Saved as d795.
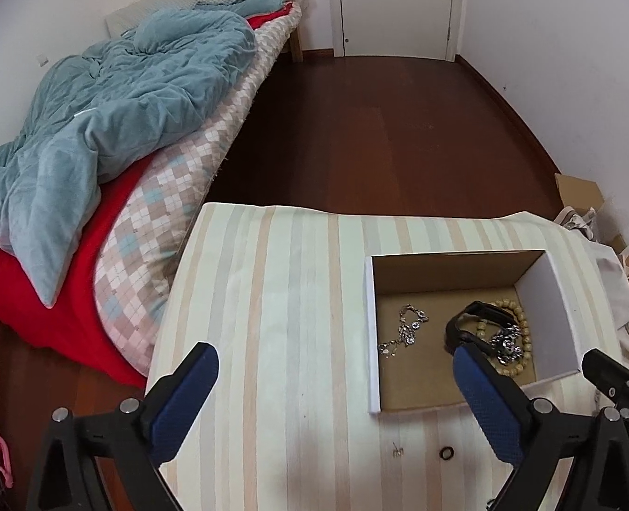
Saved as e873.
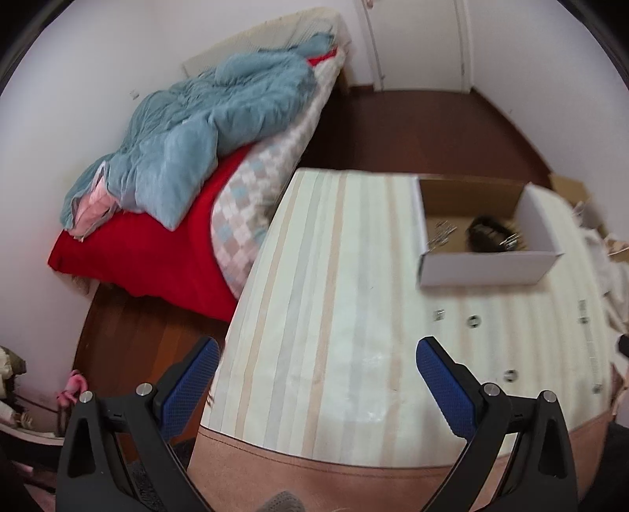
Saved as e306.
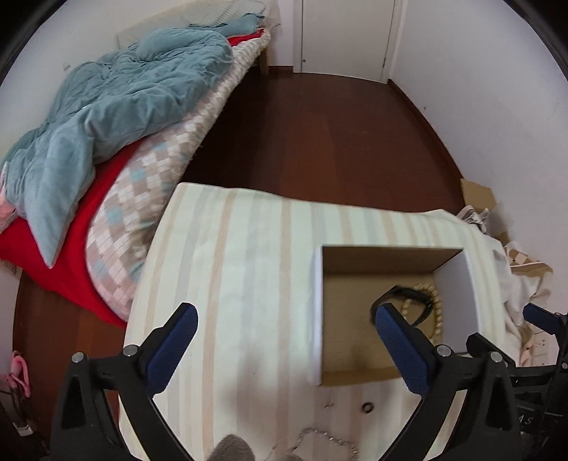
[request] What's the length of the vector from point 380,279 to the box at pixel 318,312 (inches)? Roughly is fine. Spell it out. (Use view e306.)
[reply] Five inches.
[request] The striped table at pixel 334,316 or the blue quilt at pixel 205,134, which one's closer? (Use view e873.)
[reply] The striped table.
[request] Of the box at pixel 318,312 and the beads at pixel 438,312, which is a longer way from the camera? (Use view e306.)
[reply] The beads.
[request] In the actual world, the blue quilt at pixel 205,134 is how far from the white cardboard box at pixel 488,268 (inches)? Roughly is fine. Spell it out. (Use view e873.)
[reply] Twenty inches.
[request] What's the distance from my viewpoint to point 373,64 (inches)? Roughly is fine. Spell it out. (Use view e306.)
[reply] Fifty-seven inches.
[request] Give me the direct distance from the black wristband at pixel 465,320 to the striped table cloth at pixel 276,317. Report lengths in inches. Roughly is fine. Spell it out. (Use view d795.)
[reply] Eight inches.
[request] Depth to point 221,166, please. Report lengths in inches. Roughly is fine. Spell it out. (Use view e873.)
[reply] Eighteen inches.
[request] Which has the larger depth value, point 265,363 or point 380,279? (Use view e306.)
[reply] Point 380,279.
